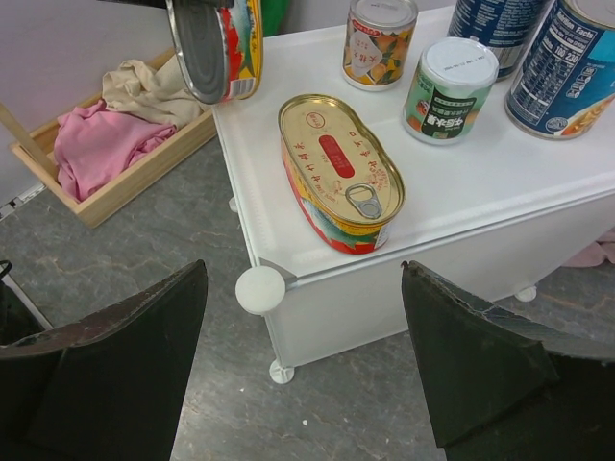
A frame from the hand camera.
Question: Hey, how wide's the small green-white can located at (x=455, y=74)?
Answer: 6.3 centimetres

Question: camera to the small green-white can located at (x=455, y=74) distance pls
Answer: 30.5 centimetres

